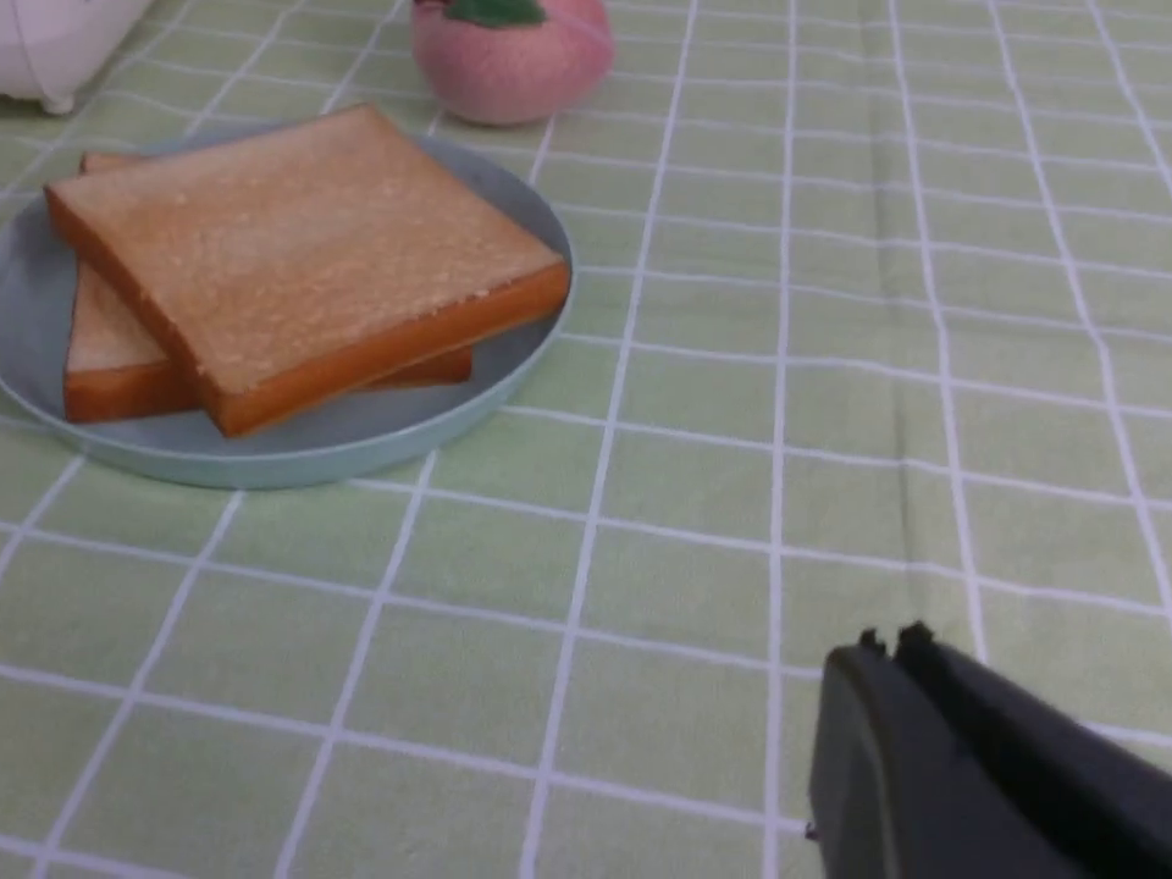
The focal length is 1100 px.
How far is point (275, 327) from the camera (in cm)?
30.0
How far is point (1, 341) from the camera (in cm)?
33.3
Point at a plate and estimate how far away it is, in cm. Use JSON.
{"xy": [376, 429], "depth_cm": 31.7}
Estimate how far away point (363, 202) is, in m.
0.346
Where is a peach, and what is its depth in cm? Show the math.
Location: (512, 56)
Endpoints: (415, 62), (612, 62)
Apparent size = 612 - 415 = 197 px
Physical size ~ 7.8 cm
Depth = focal length * physical size / apparent size = 1100 * 7.8 / 197 = 43.6 cm
